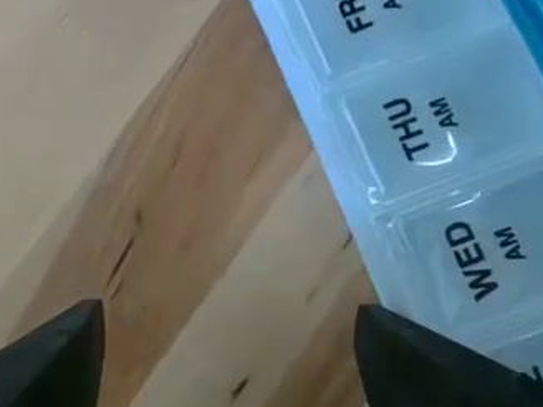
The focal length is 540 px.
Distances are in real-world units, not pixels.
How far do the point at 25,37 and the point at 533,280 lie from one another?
0.479 feet

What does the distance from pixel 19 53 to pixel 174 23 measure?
0.047 m

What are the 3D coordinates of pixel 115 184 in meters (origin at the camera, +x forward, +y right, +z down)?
(0.144, -0.043, -0.005)

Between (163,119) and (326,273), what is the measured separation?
0.202ft

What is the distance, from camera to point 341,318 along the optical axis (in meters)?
0.138

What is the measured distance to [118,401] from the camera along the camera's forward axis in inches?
5.09

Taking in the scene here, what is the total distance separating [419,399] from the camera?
8.6 cm

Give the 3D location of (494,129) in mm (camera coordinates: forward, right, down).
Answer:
(115, 44, -14)

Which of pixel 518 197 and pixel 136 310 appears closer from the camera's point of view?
pixel 518 197

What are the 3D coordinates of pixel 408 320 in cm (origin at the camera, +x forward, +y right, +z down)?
(10.1, 2.4, 2.1)

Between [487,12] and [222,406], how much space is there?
0.106 meters

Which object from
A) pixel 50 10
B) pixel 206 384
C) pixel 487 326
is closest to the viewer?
pixel 487 326

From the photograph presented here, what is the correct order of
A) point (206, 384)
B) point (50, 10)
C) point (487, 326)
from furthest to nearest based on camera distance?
point (50, 10), point (206, 384), point (487, 326)

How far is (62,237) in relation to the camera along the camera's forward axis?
0.457 ft

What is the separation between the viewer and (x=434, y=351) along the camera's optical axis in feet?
0.282

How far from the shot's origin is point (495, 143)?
0.376 ft

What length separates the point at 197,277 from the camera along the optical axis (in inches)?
5.46

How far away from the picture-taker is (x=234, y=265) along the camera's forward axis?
140 millimetres

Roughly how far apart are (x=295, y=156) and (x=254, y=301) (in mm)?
41

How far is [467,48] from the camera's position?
0.119 m

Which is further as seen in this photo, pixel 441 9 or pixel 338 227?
pixel 338 227

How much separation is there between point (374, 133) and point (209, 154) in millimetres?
50

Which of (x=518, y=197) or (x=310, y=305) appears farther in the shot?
(x=310, y=305)
